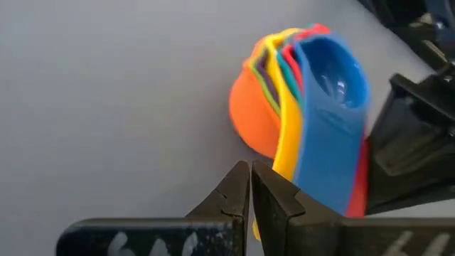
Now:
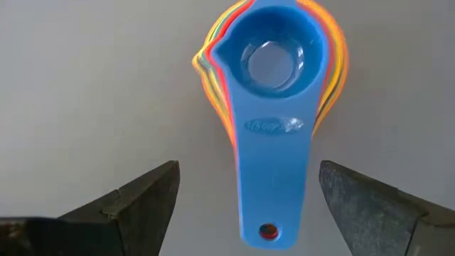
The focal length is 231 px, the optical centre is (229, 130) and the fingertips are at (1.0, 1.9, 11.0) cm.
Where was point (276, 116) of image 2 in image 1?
[340, 116]
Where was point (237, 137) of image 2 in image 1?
[308, 115]
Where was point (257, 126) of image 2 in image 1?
[324, 115]
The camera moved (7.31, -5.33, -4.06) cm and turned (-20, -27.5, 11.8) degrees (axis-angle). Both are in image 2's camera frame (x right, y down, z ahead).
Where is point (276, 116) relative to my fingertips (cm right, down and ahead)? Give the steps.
Match in image 1: (340, 116)
Lens distortion: small
Corrected for the turn = (340, 116) rotated by (20, 27.5, -11.8) degrees = (553, -63)
Shift in x = 553 − 276 = 277 px
Pixels from centre = 553 − 229 = 324 px
Depth = (focal length × move right − pixels from centre × move ahead) / shift = (231 × 7.31 − 324 × (-4.06)) / 277 = (1688.61 − (-1315.44)) / 277 = 3004.05 / 277 = 10.8 cm
Right of the camera = (x − centre x) × depth / focal length = (276 − 229) × 10.8 / 231 = 2.2 cm
Down from the camera = (y − centre y) × depth / focal length = (116 − 130) × 10.8 / 231 = -0.7 cm
Offset = (right, down, depth) − fingertips = (2.2, -0.7, 10.8) − (1.0, 1.9, 11.0) = (1.2, -2.6, -0.2) cm
Would the fingertips close on that exact spot? no
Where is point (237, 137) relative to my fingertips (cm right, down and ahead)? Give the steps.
Match in image 1: (308, 115)
Lens distortion: small
Corrected for the turn = (308, 115) rotated by (20, 27.5, -11.8) degrees = (477, -39)
Shift in x = 477 − 237 = 240 px
Pixels from centre = 477 − 229 = 248 px
Depth = (focal length × move right − pixels from centre × move ahead) / shift = (231 × 7.31 − 248 × (-4.06)) / 240 = (1688.61 − (-1006.88)) / 240 = 2695.49 / 240 = 11.2 cm
Right of the camera = (x − centre x) × depth / focal length = (237 − 229) × 11.2 / 231 = 0.4 cm
Down from the camera = (y − centre y) × depth / focal length = (137 − 130) × 11.2 / 231 = 0.3 cm
Offset = (right, down, depth) − fingertips = (0.4, 0.3, 11.2) − (1.0, 1.9, 11.0) = (-0.6, -1.6, 0.2) cm
Would the fingertips close on that exact spot? maybe
